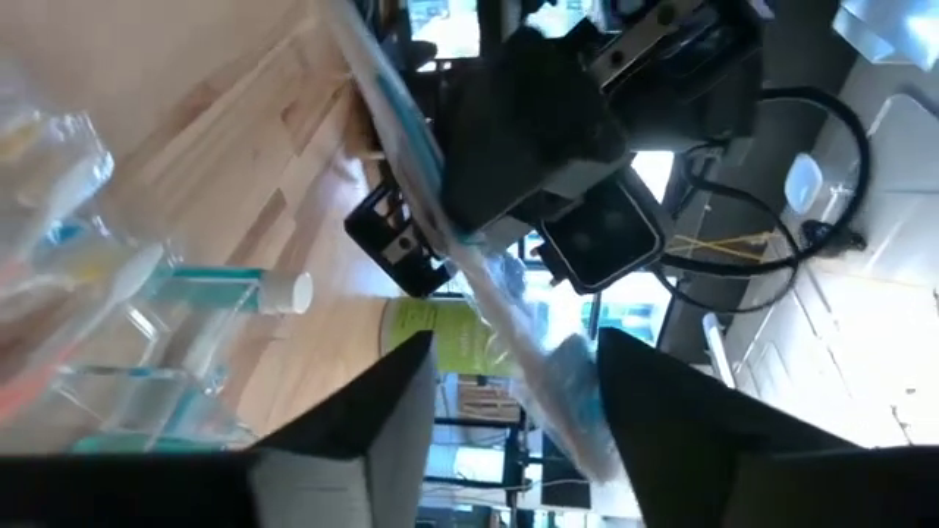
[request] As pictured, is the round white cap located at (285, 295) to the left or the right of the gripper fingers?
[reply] left
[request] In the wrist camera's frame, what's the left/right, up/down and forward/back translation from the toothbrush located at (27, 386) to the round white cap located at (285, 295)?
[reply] right 3.2 inches / up 1.3 inches / forward 2.2 inches
